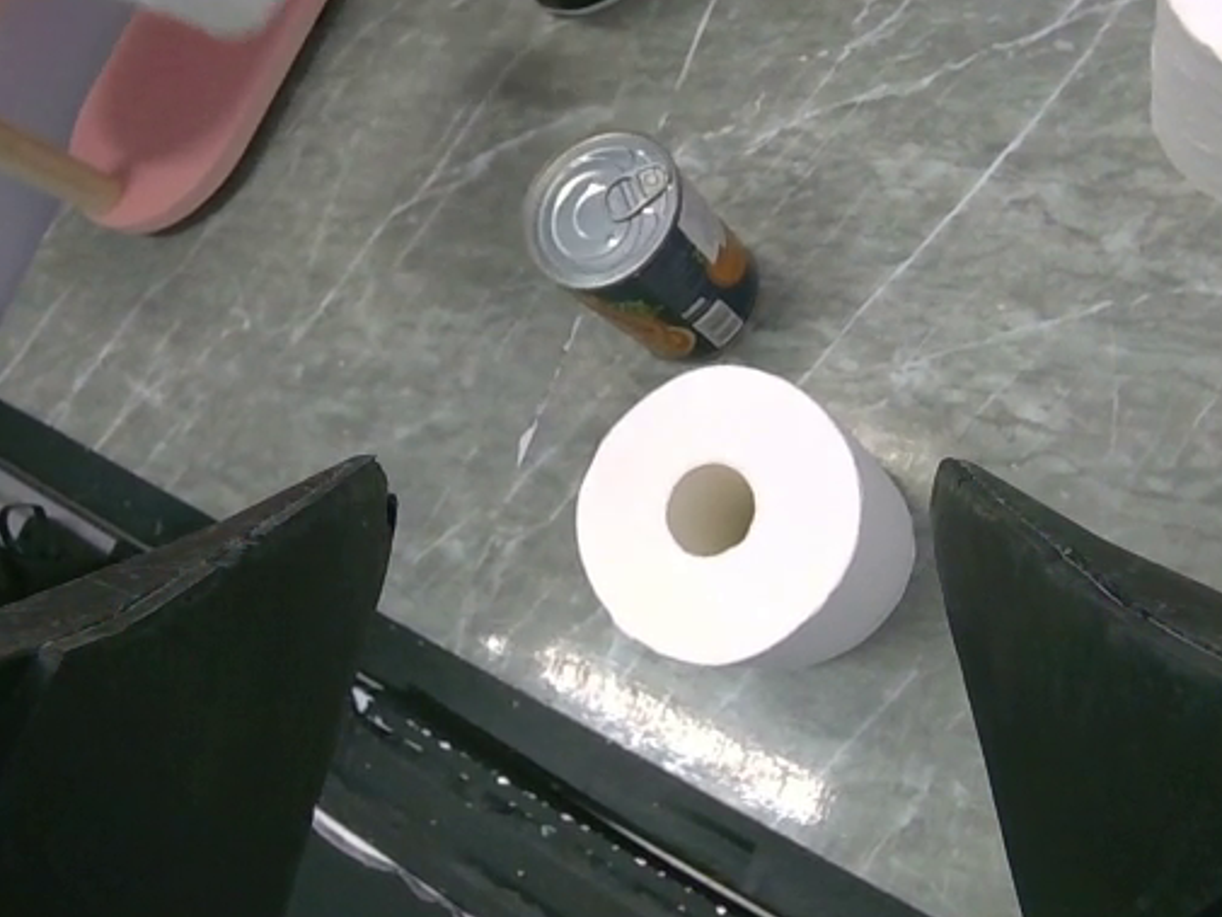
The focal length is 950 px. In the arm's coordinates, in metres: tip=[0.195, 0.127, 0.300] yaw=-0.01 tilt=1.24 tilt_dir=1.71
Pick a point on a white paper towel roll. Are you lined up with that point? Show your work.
White paper towel roll: pixel (746, 533)
Where the gripper would land, going straight down: (960, 619)
Gap right in the image ≈ -0.065 m
Gap up in the image ≈ 0.028 m
Image right, in the arm's axes = (cos(yaw), sin(yaw)) = (cos(-0.01), sin(-0.01)) = (1.000, -0.010)
Image up, in the arm's axes = (-sin(yaw), cos(yaw)) = (0.010, 1.000)
Move = gap right * image right + gap up * image up = -0.065 * (1.000, -0.010) + 0.028 * (0.010, 1.000) = (-0.065, 0.029) m
Target = tip + move = (0.195, 0.127) + (-0.065, 0.029) = (0.130, 0.156) m
Length of the move = sqrt((-0.065)^2 + 0.029^2) = 0.071 m
Lined up (within 0.02 m)? 0.071 >= 0.02, so no
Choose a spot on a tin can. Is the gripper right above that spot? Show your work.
Tin can: pixel (627, 235)
Where the gripper would land, going straight down: (960, 619)
Gap right in the image ≈ -0.104 m
Gap up in the image ≈ 0.149 m
Image right, in the arm's axes = (cos(yaw), sin(yaw)) = (cos(-0.01), sin(-0.01)) = (1.000, -0.010)
Image up, in the arm's axes = (-sin(yaw), cos(yaw)) = (0.010, 1.000)
Move = gap right * image right + gap up * image up = -0.104 * (1.000, -0.010) + 0.149 * (0.010, 1.000) = (-0.103, 0.150) m
Target = tip + move = (0.195, 0.127) + (-0.103, 0.150) = (0.092, 0.277) m
Length of the move = sqrt((-0.103)^2 + 0.150^2) = 0.182 m
Lined up (within 0.02 m)? 0.182 >= 0.02, so no
